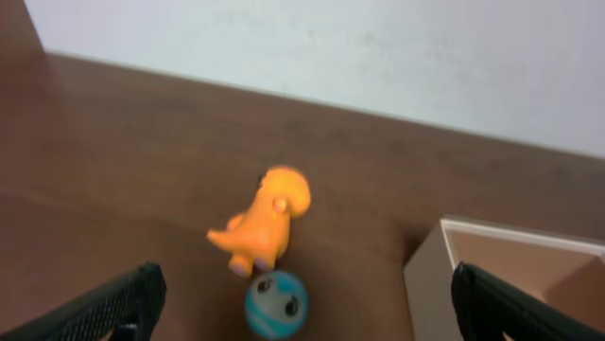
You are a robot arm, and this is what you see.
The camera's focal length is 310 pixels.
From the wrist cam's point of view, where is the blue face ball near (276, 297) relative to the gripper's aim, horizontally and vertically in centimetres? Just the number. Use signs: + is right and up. [-2.4, -14.5]
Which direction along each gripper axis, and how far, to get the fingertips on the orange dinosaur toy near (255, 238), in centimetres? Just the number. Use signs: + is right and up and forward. [-4.9, -12.5, 17.7]
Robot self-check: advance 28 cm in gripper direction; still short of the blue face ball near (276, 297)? no
